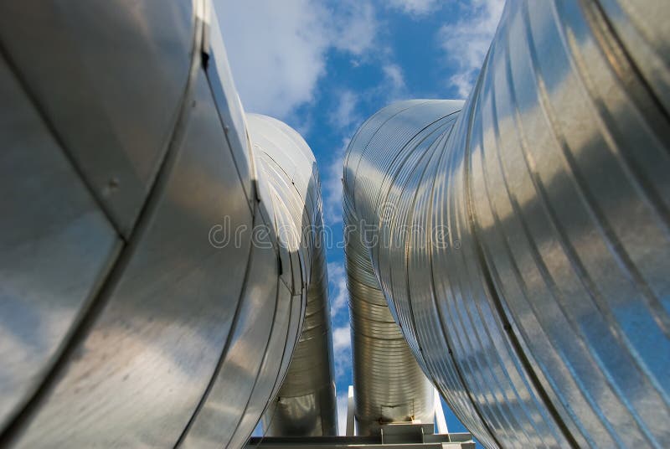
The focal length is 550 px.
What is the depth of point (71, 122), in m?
1.555
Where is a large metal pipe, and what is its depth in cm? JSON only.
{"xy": [315, 338], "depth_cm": 487.1}
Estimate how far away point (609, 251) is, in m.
1.785
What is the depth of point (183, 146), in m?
1.802
